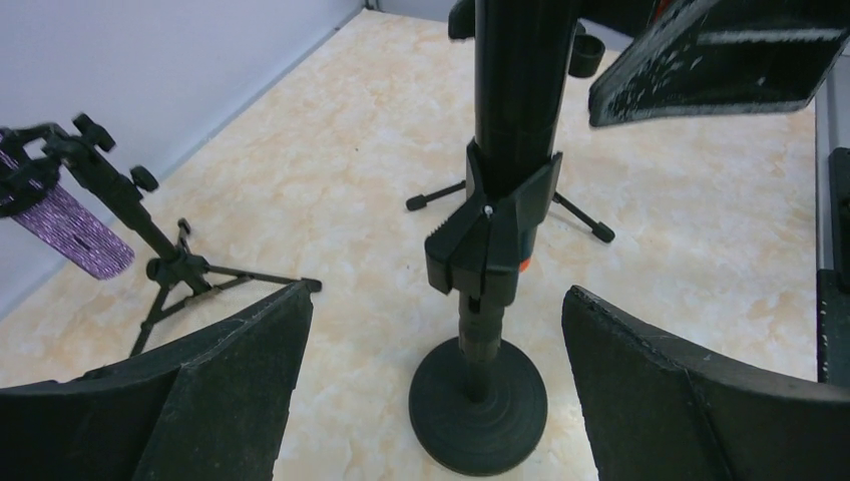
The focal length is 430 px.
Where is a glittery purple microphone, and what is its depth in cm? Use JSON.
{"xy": [57, 219], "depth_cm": 33.0}
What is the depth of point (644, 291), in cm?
40.0
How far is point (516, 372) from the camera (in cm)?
35.3
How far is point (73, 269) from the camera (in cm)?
47.0
